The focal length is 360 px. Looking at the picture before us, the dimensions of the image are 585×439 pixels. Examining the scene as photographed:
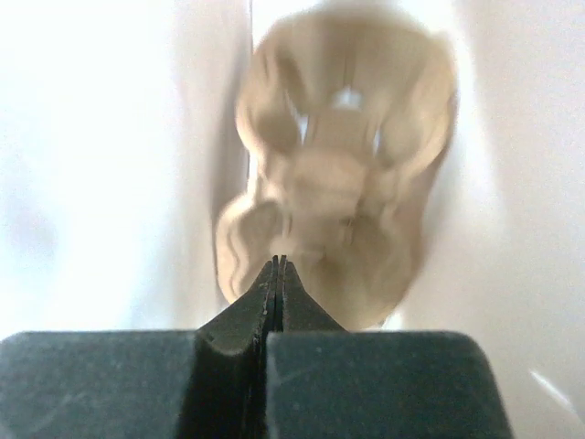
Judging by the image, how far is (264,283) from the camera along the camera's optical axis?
0.384 feet

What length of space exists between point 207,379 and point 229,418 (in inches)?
0.69

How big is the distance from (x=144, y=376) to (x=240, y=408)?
3.1cm

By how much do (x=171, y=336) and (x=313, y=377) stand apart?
1.4cm

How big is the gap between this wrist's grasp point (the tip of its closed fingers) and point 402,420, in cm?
12.1

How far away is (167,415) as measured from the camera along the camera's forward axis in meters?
0.031

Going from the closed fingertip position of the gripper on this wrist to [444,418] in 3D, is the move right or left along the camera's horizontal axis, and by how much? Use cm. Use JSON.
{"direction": "right", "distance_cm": 1.8}

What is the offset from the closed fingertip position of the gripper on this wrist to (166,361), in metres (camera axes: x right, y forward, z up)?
(-0.006, -0.117, 0.007)

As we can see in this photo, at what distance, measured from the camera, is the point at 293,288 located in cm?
11.1

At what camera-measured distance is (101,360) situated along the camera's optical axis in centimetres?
3.2

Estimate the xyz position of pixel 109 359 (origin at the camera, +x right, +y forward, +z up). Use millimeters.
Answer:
(-17, 32, -13)

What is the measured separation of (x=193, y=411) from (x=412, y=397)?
0.073ft

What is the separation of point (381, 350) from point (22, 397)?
0.104ft

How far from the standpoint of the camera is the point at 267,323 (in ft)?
0.279

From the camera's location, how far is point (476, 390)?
3.1 cm

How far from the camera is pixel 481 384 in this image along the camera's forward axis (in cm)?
3.1

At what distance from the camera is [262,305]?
97 mm

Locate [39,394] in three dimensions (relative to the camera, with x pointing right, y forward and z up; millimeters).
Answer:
(-22, 31, -15)

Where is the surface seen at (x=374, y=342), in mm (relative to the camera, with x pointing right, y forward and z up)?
(7, 33, -11)

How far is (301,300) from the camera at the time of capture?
10.0 centimetres
